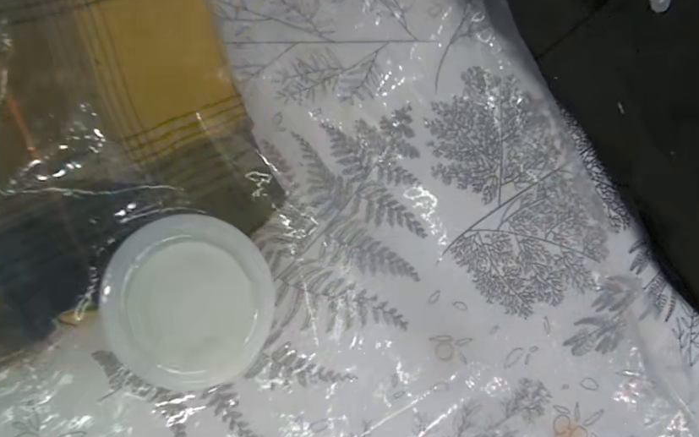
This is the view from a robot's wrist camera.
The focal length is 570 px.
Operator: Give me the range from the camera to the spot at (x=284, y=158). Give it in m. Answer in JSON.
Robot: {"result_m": 0.231}
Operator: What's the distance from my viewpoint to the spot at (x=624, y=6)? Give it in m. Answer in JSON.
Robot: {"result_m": 0.255}
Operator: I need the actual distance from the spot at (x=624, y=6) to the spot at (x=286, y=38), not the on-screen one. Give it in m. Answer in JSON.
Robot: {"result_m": 0.149}
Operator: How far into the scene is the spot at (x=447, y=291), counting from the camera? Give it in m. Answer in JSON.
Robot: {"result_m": 0.235}
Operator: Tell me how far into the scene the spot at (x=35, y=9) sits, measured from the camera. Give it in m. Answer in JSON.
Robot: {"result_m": 0.173}
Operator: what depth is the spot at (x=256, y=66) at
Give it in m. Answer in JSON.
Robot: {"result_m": 0.235}
